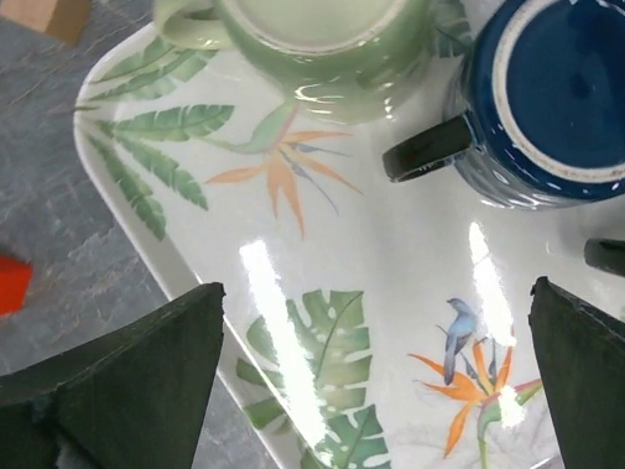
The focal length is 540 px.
> If the gripper must move toward the blue mug, should it shift right or left in the camera image?
right
> If the image is split into two equal columns numbered 0 and 1 from the right, which holds the blue mug, column 0 or column 1?
column 0
